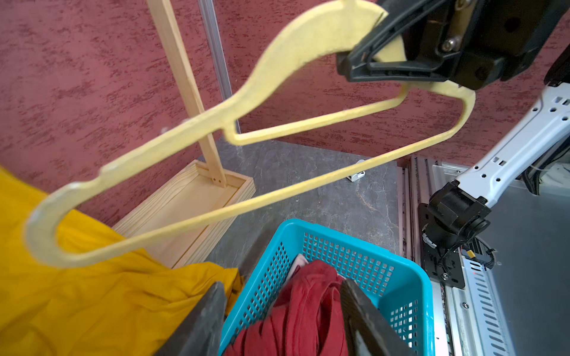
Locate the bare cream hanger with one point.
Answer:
(191, 122)

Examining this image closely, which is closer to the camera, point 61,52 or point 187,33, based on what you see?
point 61,52

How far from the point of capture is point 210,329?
0.08 meters

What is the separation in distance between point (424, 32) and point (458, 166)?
714 mm

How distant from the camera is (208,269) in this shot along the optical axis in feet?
1.38

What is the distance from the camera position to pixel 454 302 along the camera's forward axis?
0.38 m

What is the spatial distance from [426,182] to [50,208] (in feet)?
2.49

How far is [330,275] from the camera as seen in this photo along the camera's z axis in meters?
0.36

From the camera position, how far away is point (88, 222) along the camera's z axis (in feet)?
1.16

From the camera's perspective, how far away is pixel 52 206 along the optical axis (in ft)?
0.35

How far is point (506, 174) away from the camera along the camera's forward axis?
0.33 metres

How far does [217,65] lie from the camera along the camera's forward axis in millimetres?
765

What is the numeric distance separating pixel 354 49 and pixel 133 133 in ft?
2.02

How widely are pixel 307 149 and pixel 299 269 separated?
1.559ft

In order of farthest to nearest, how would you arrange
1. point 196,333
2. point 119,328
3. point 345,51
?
point 119,328 → point 345,51 → point 196,333

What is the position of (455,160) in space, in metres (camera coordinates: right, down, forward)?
(0.564, -0.051, 0.652)

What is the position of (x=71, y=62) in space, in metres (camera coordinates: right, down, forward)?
(-0.428, -0.217, 0.404)
